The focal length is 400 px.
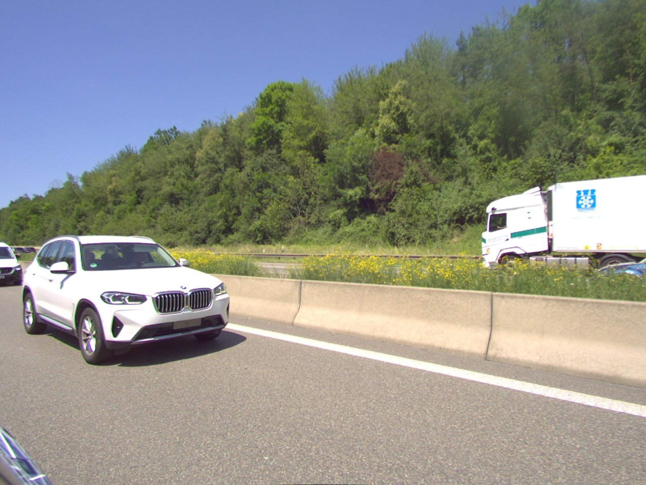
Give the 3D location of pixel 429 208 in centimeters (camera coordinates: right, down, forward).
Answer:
(988, -309, 3743)

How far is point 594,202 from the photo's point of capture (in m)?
16.9

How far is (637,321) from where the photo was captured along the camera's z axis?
4156 millimetres

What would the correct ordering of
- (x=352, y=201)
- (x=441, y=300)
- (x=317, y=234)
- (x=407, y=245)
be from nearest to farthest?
(x=441, y=300), (x=407, y=245), (x=352, y=201), (x=317, y=234)

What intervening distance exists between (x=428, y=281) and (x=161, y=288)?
422 cm

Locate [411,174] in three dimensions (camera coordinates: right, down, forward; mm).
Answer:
(8510, -6388, 38850)

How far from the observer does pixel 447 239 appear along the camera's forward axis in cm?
3603

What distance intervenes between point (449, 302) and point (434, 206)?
34.0 m

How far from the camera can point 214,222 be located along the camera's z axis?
189 feet

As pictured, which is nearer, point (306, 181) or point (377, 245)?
point (377, 245)

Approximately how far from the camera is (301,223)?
47977 millimetres

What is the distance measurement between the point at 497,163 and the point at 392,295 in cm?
3875

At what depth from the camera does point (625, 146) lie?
31565mm

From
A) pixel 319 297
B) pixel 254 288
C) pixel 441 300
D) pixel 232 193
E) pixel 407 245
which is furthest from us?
pixel 232 193

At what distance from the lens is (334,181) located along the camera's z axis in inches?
1836

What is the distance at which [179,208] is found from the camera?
70.1 metres

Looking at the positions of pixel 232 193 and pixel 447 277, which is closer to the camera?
pixel 447 277

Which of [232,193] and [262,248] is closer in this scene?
[262,248]

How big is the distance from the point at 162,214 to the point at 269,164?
88.3 ft

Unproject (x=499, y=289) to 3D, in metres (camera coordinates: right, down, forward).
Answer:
(2.48, 0.65, 5.67)

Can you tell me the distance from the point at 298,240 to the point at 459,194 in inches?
705

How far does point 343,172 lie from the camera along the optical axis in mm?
43922

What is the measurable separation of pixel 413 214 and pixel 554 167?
1197 cm
